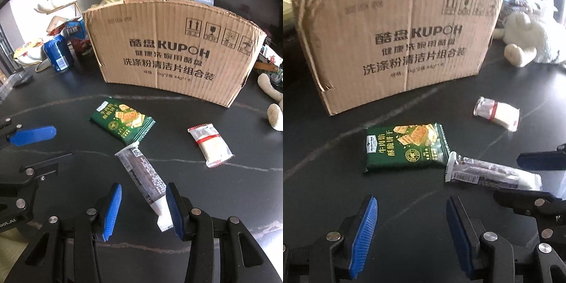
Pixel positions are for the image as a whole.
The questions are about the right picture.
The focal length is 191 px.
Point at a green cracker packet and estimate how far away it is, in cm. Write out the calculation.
Position in the image: (404, 148)
Endpoints: (366, 149), (447, 144)
Apparent size = √((447 - 366)² + (149 - 144)²) = 81 px
Real size ≈ 8.6 cm
Distance = focal length · real size / apparent size = 191 · 8.6 / 81 = 20.3 cm
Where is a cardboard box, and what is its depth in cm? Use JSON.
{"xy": [394, 35], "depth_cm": 16.2}
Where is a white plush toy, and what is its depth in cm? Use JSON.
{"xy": [534, 38], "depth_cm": 28.6}
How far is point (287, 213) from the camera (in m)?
0.156
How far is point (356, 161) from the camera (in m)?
0.191
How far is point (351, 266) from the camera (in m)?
0.063
